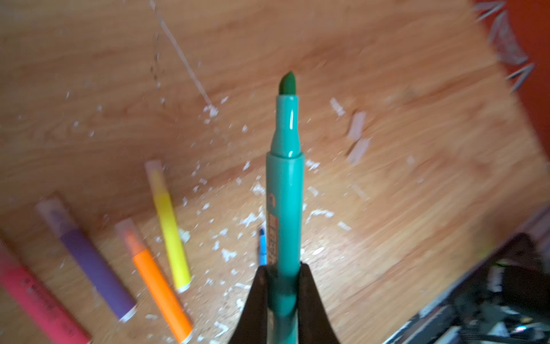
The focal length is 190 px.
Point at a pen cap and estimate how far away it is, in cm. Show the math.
Location: (127, 230)
Edge pixels: (122, 221), (139, 253)
Span in pixels = sqrt((139 - 122)**2 + (253 - 221)**2) = 36 px
Real span ~ 3.6 cm
Depth = focal length * real span / span in pixels = 190 * 3.6 / 36 = 19.0 cm
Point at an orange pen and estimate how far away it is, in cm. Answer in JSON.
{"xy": [180, 325], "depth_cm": 19.7}
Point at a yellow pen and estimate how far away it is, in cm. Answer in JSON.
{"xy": [153, 167], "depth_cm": 21.7}
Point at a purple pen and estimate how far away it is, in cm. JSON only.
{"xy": [50, 208], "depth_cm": 18.8}
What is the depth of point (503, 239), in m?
0.319
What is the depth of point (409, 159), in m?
0.298
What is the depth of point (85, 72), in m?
0.214
